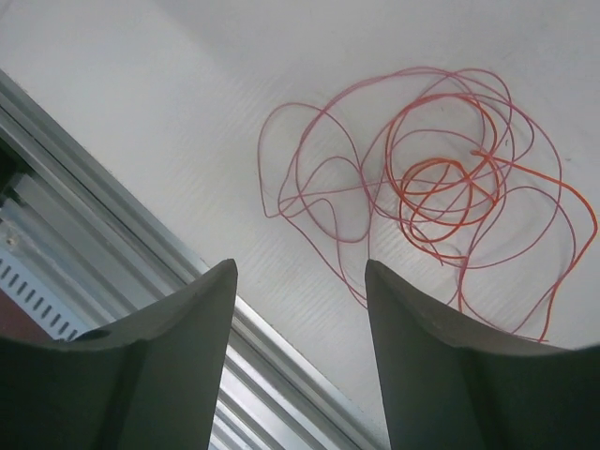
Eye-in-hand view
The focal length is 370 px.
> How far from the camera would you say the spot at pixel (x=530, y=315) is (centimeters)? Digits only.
28.6
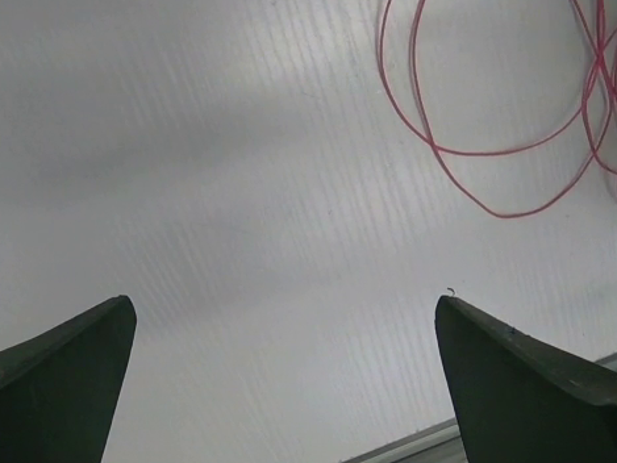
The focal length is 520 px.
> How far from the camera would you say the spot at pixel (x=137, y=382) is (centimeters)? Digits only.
26.2
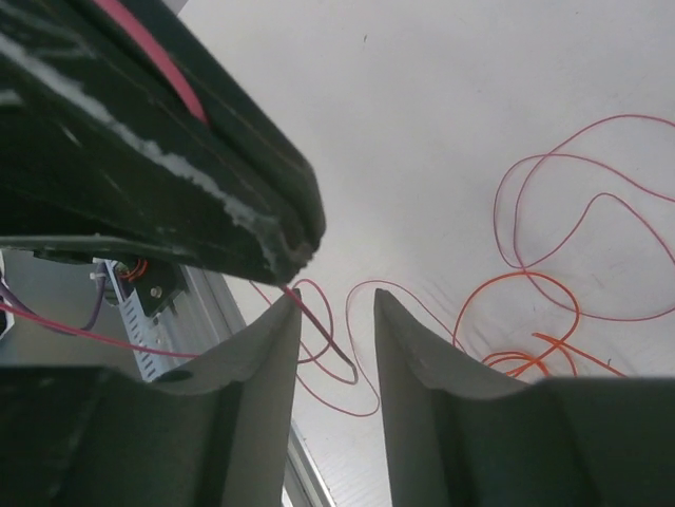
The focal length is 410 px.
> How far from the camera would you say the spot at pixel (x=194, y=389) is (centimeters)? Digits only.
6.3
